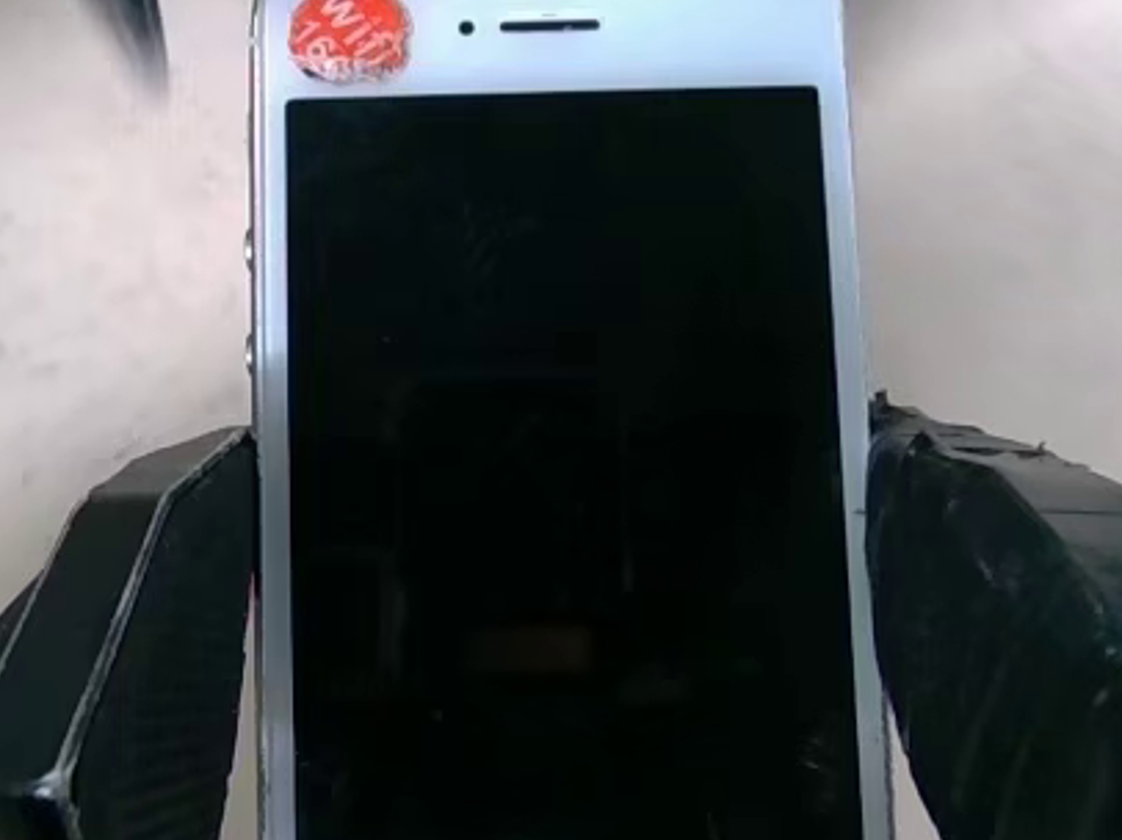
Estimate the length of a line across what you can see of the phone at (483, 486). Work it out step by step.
Actual size ≈ 5.3 cm
Endpoints: (261, 492), (866, 477)
Size in pixels = sqrt((866 - 261)^2 + (492 - 477)^2) = 605 px
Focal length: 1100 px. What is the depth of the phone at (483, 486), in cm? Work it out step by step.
Depth = focal length * actual size / size in pixels = 1100 * 5.3 / 605 = 9.6 cm
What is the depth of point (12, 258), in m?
0.187
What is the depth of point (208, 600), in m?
0.083
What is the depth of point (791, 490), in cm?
9.5
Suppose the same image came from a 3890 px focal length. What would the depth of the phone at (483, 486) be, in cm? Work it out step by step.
Depth = focal length * actual size / size in pixels = 3890 * 5.3 / 605 = 34.1 cm
